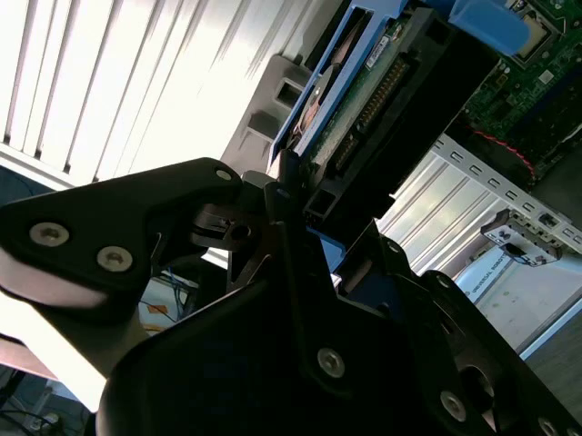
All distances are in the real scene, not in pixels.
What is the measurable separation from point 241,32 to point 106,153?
24.4cm

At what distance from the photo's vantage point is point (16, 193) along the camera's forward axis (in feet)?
4.89

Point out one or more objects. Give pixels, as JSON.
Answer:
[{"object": "disk", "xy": [364, 90]}]

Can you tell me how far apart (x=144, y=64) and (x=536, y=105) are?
0.46 m

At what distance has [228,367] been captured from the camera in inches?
2.51

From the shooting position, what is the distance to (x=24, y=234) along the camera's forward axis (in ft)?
0.22

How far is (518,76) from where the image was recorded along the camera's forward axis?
1.311 ft

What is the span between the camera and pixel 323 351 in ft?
0.24

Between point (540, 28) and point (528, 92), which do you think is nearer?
point (540, 28)

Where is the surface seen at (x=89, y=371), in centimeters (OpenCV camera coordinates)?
(-3.7, 2.9, 6.6)

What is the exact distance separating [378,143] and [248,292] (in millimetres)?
62

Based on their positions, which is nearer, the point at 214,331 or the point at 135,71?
the point at 214,331

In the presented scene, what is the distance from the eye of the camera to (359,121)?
0.11 m

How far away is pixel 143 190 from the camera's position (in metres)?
0.09

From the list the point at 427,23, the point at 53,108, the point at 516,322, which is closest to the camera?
the point at 427,23

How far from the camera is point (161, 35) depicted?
15.96 inches

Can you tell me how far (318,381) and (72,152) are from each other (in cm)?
53.3

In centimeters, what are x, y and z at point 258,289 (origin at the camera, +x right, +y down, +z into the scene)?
(-0.7, 1.7, 8.4)
